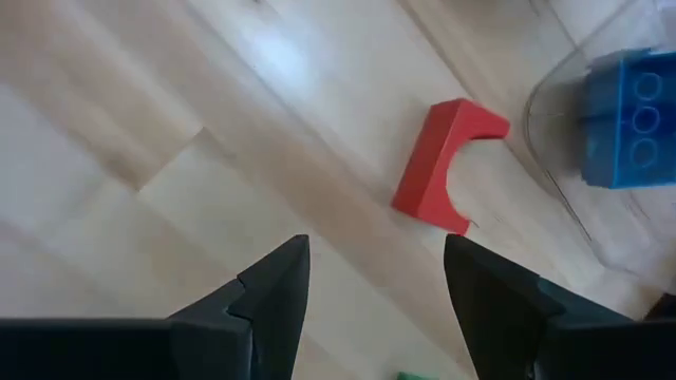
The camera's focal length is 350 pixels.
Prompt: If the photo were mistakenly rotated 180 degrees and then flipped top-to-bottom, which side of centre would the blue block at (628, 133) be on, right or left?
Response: left

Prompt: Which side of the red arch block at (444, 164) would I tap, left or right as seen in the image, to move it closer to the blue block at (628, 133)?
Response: left

